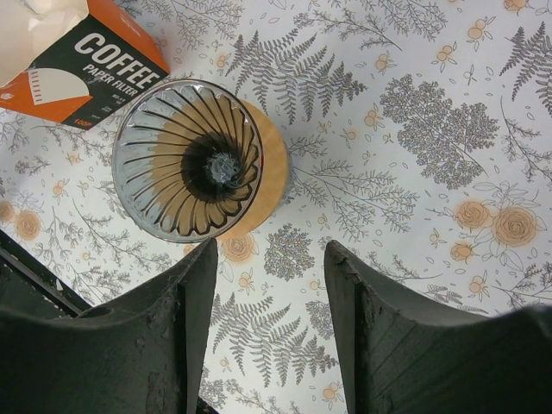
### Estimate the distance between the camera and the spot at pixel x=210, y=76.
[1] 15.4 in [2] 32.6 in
[1] 15.4 in

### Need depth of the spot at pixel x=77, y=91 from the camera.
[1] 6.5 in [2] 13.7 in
[2] 13.7 in

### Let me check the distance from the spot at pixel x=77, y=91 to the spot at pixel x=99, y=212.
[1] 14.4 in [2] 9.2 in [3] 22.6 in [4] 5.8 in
[4] 5.8 in

